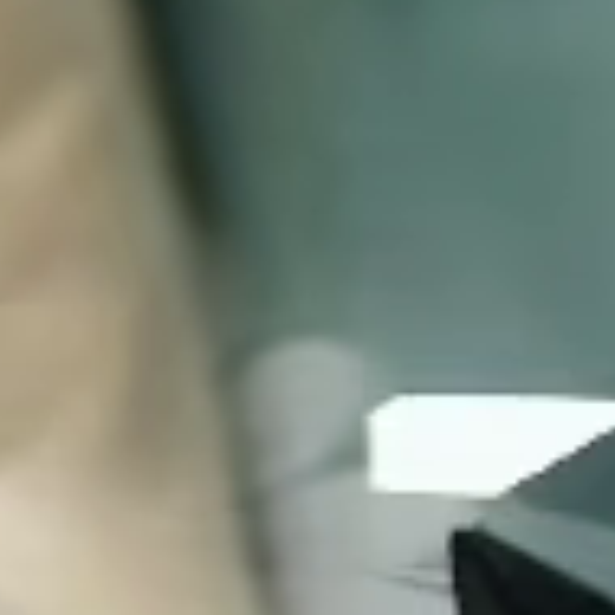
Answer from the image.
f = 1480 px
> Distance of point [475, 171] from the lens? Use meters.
0.142 meters, roughly.
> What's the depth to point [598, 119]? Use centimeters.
Maybe 13.1 centimeters.
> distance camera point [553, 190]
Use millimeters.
It's 138 millimeters away.
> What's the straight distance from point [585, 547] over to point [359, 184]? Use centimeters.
Straight line: 4.7 centimeters.
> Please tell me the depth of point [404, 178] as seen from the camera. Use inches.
Close to 5.9 inches.
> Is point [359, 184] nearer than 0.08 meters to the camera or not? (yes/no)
No
